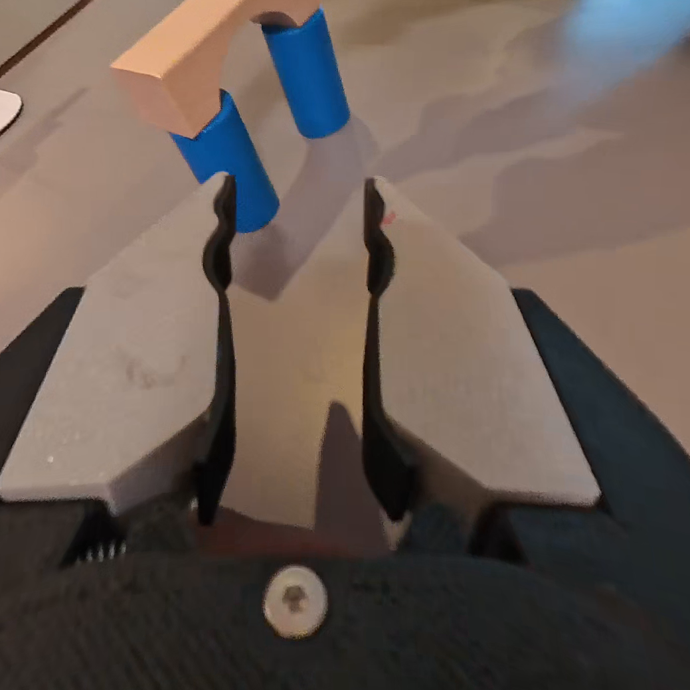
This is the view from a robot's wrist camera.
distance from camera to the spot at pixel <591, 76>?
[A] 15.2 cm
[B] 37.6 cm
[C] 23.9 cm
[C] 23.9 cm
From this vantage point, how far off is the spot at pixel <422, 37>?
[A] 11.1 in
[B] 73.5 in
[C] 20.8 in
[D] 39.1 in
[A] 11.1 in
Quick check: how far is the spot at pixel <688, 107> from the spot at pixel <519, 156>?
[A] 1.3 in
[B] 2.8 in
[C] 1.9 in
[B] 2.8 in
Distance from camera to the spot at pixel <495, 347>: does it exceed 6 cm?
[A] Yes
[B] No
[A] Yes
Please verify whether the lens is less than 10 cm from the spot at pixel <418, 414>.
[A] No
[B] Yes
[B] Yes
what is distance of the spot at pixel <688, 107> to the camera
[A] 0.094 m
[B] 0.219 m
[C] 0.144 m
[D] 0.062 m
[B] 0.219 m
